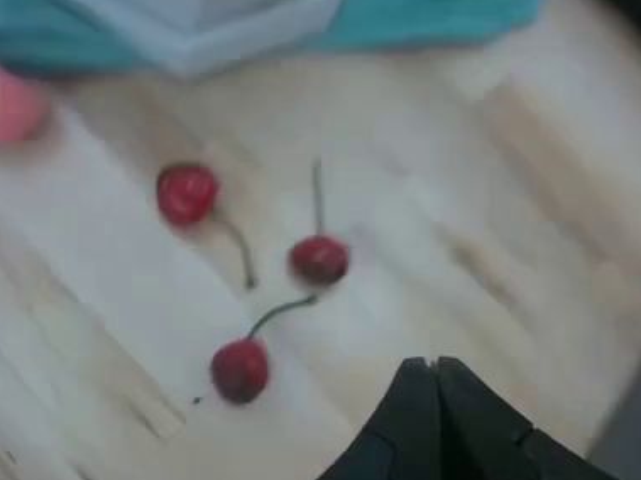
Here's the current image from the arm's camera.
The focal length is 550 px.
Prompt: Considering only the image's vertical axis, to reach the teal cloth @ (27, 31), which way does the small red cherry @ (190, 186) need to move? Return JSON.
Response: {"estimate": "up"}

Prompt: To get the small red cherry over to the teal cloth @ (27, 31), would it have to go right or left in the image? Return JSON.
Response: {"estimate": "left"}

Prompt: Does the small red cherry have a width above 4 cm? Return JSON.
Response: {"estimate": false}

